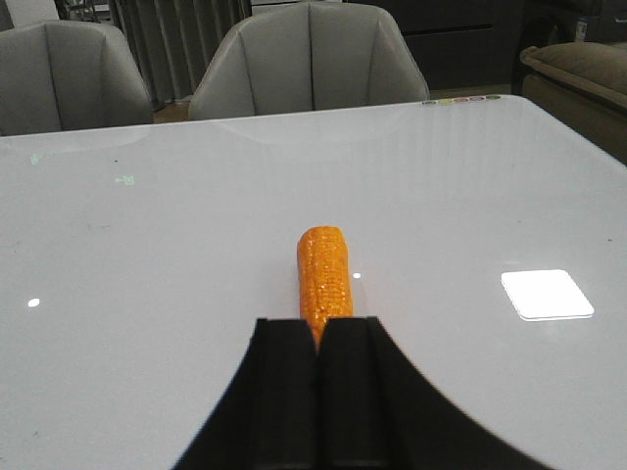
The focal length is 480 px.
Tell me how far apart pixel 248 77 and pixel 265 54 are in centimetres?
5.9

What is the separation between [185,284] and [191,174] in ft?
0.864

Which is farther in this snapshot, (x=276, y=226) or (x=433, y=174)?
(x=433, y=174)

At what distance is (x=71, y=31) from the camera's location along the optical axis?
1106 mm

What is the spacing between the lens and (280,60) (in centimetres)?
100.7

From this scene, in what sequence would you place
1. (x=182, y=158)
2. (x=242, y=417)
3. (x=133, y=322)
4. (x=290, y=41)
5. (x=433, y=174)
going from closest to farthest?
(x=242, y=417), (x=133, y=322), (x=433, y=174), (x=182, y=158), (x=290, y=41)

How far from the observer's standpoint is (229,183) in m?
0.630

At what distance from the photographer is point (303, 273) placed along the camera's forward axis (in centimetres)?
38.0

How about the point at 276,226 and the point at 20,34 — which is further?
the point at 20,34

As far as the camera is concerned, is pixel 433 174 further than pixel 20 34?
No

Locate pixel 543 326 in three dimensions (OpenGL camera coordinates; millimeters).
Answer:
(171, -76, -357)

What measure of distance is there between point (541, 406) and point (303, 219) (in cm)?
29.9

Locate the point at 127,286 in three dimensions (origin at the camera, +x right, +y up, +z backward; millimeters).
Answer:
(-167, -58, -445)

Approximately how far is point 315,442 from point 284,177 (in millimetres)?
565

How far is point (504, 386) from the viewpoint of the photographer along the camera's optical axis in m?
0.313

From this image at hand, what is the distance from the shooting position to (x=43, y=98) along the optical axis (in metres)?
1.137

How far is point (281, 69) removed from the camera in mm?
1010

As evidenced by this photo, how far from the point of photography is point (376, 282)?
0.420 m

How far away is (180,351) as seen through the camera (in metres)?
0.365

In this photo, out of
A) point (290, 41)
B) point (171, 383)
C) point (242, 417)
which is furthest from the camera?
point (290, 41)

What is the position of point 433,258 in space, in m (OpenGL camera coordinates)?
(0.113, -0.032, -0.444)

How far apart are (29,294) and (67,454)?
20.1 cm

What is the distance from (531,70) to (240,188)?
1.290 m
